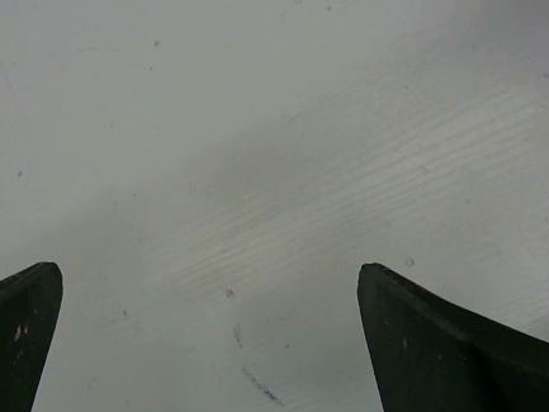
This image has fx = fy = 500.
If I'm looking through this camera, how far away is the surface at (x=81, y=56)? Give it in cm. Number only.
29.7
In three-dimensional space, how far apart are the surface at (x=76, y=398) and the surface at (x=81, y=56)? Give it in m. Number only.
0.203
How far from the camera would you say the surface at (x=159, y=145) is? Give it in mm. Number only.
278
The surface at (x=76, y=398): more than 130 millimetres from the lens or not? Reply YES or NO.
YES.
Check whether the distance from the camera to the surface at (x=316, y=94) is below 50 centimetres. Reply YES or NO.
YES.
